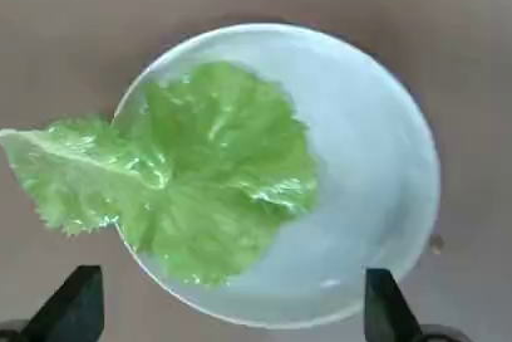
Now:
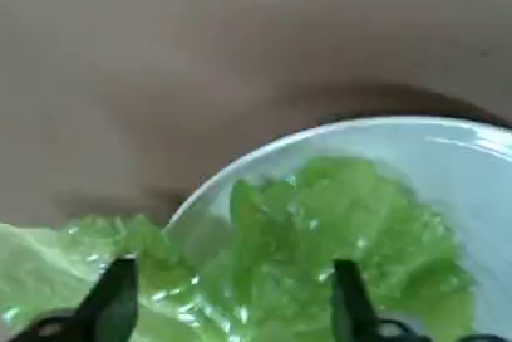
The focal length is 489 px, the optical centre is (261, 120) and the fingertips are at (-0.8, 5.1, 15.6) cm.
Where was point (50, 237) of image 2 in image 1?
[40, 135]
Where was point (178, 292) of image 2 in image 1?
[124, 154]
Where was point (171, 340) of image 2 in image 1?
[126, 191]
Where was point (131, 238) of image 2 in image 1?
[89, 129]
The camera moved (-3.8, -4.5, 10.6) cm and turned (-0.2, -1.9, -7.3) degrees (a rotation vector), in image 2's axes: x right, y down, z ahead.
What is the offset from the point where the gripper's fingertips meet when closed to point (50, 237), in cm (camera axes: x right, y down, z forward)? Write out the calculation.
In image 1: (40, 135)
Lens distortion: small
Without the rotation = (40, 135) rotated by (0.2, 1.9, 7.3) degrees = (59, 106)
Shift in y = 106 - 237 = -131 px
Pixels from centre = 106 - 120 = -14 px
Depth = (focal length · move down - pixels from centre · move ahead) / shift = (489 · (-4.5) - (-14) · 10.6) / (-131) = (-2200.5 - (-148.4)) / (-131) = -2052.1 / (-131) = 15.7 cm
Right of the camera = (x - centre x) · depth / focal length = (50 - 261) · 15.7 / 489 = -6.8 cm
Down from the camera = (y - centre y) · depth / focal length = (237 - 120) · 15.7 / 489 = 3.8 cm
From the fingertips = (right, down, depth) - fingertips = (-6.8, 3.8, 15.7) - (-0.8, 5.1, 15.6) = (-6.0, -1.3, 0.1) cm
Between the fingers? no
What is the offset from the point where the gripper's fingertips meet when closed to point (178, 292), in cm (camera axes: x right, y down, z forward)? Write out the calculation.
In image 1: (124, 154)
Lens distortion: small
Without the rotation = (124, 154) rotated by (0.2, 1.9, 7.3) degrees = (138, 136)
Shift in y = 136 - 292 = -156 px
Pixels from centre = 136 - 120 = 16 px
Depth = (focal length · move down - pixels from centre · move ahead) / shift = (489 · (-4.5) - 16 · 10.6) / (-156) = (-2200.5 - 169.6) / (-156) = -2370.1 / (-156) = 15.2 cm
Right of the camera = (x - centre x) · depth / focal length = (178 - 261) · 15.2 / 489 = -2.6 cm
Down from the camera = (y - centre y) · depth / focal length = (292 - 120) · 15.2 / 489 = 5.3 cm
From the fingertips = (right, down, depth) - fingertips = (-2.6, 5.3, 15.2) - (-0.8, 5.1, 15.6) = (-1.8, 0.2, -0.4) cm
Between the fingers? yes
